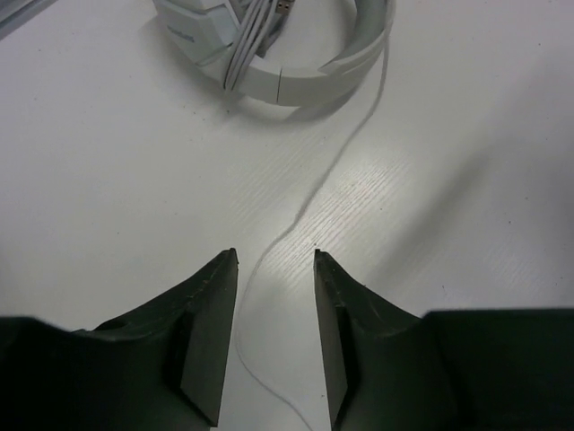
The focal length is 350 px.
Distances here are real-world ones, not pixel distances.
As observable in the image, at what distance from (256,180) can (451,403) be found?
291 millimetres

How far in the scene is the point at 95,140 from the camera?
0.311 m

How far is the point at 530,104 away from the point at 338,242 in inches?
9.69

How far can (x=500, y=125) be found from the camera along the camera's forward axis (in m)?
0.345

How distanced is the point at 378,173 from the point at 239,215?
0.134 m

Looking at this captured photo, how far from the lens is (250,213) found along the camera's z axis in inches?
12.17

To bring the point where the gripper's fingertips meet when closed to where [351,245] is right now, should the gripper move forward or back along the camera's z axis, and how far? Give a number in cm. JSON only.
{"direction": "forward", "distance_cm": 16.1}

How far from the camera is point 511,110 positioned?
0.349m

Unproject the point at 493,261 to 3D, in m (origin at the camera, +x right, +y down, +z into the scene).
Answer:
(0.185, 0.042, 0.317)

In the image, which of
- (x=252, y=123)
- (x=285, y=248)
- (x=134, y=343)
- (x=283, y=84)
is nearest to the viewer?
(x=134, y=343)

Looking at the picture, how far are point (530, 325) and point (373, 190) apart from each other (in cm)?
29.5

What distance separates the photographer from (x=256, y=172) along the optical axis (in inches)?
12.47

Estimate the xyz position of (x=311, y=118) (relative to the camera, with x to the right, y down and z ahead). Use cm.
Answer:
(2.0, -9.1, 33.1)

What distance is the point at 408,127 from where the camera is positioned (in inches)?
13.27

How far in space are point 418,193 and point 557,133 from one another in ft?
0.533

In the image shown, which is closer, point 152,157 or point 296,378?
point 296,378

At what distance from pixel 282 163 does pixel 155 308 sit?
0.245 metres

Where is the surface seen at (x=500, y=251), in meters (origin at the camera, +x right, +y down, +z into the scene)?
(0.192, 0.033, 0.319)

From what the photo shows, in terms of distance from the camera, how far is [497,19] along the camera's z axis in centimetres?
37.0

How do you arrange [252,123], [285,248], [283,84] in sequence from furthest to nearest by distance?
[252,123]
[285,248]
[283,84]

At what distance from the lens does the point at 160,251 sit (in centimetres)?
29.7

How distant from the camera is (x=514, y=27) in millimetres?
369

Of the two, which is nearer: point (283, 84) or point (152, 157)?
point (283, 84)

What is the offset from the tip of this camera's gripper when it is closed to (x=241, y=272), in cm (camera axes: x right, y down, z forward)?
(-3.5, 2.9, 15.0)

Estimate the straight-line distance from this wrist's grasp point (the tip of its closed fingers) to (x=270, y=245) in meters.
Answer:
0.156

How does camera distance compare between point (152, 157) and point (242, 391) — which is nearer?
point (242, 391)

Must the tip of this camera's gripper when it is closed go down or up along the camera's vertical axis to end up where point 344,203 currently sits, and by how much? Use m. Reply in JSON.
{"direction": "up", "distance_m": 0.030}
